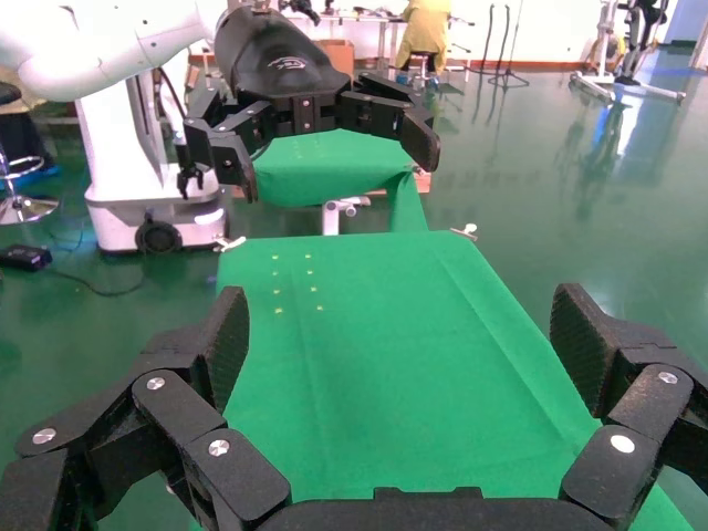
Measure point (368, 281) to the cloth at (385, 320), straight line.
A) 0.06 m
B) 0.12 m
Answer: B
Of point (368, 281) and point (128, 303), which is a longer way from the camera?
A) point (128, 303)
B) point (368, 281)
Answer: A
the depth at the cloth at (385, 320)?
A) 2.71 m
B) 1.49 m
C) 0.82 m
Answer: C
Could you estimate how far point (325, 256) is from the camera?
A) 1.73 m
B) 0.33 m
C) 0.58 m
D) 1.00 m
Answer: D
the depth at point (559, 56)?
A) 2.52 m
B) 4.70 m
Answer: B
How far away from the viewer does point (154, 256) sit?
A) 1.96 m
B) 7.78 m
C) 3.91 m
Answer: A
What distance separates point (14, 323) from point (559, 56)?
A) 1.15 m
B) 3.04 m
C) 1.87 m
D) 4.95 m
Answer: D
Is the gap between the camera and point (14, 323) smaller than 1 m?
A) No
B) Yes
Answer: A
